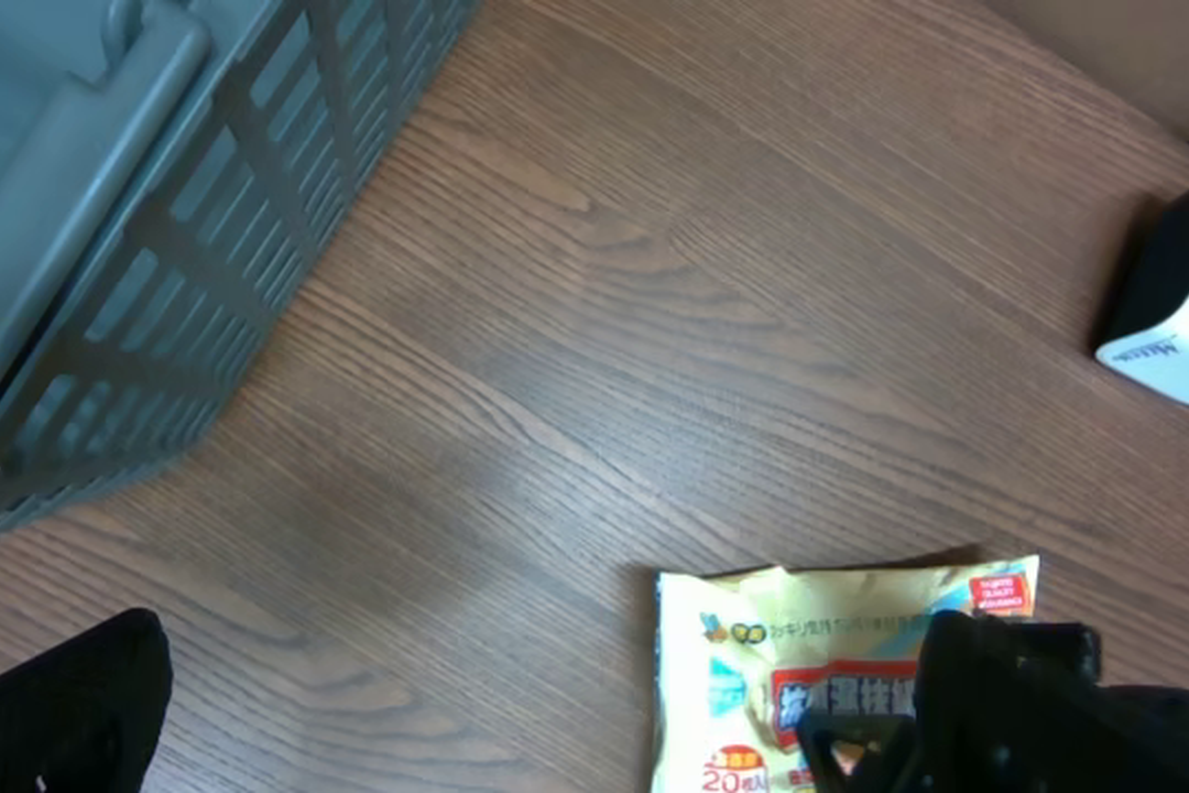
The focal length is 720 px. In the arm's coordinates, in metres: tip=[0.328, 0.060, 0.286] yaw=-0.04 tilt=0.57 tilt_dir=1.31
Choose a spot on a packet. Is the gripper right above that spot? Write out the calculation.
Packet: pixel (784, 642)
Going straight down, the gripper lands at: (449, 516)
Error right in the picture ≈ 0.189 m
Error up in the picture ≈ -0.069 m
Picture right, in the arm's axes = (cos(yaw), sin(yaw)) = (cos(-0.04), sin(-0.04)) = (0.999, -0.040)
Picture up, in the arm's axes = (-sin(yaw), cos(yaw)) = (0.040, 0.999)
Move = error right · picture right + error up · picture up = 0.189 · (0.999, -0.040) + (-0.069) · (0.040, 0.999) = (0.186, -0.076) m
Target = tip + move = (0.328, 0.060) + (0.186, -0.076) = (0.514, -0.016) m
Distance to move = √(0.186² + (-0.076)²) = 0.201 m
Lined up (within 0.02 m)? 0.201 ≥ 0.02, so no
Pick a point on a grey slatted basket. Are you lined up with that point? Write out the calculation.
Grey slatted basket: pixel (80, 219)
Going straight down, the gripper lands at: (449, 516)
Error right in the picture ≈ -0.079 m
Error up in the picture ≈ 0.069 m
Picture right, in the arm's axes = (cos(yaw), sin(yaw)) = (cos(-0.04), sin(-0.04)) = (0.999, -0.040)
Picture up, in the arm's axes = (-sin(yaw), cos(yaw)) = (0.040, 0.999)
Move = error right · picture right + error up · picture up = -0.079 · (0.999, -0.040) + 0.069 · (0.040, 0.999) = (-0.076, 0.072) m
Target = tip + move = (0.328, 0.060) + (-0.076, 0.072) = (0.252, 0.132) m
Distance to move = √((-0.076)² + 0.072²) = 0.105 m
Lined up (within 0.02 m)? 0.105 ≥ 0.02, so no
